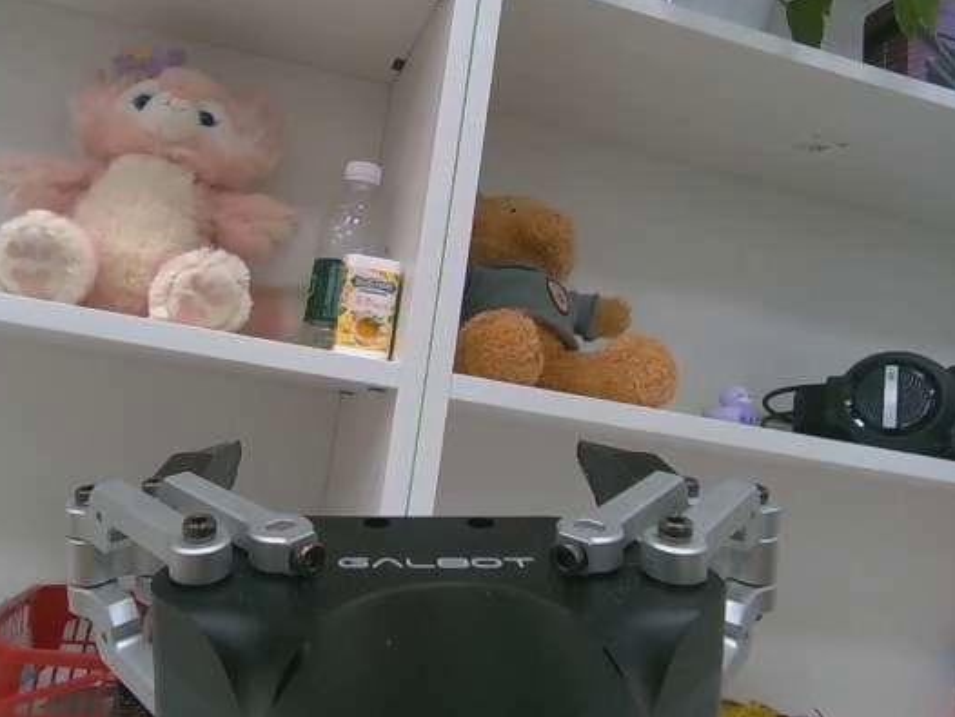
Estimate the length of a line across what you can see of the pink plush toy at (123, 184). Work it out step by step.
True size ≈ 23.7 cm
Edges: (0, 163), (293, 214)
Size in the image = √((293 - 0)² + (214 - 163)²) = 297 px
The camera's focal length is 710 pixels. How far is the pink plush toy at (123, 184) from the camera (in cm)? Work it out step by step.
Depth = focal length × true size / size in the image = 710 × 23.7 / 297 = 56.7 cm
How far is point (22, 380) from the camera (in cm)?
66.3
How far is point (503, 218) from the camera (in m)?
0.69
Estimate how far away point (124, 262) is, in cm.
55.1
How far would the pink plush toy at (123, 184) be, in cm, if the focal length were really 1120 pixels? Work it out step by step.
Depth = focal length × true size / size in the image = 1120 × 23.7 / 297 = 89.4 cm
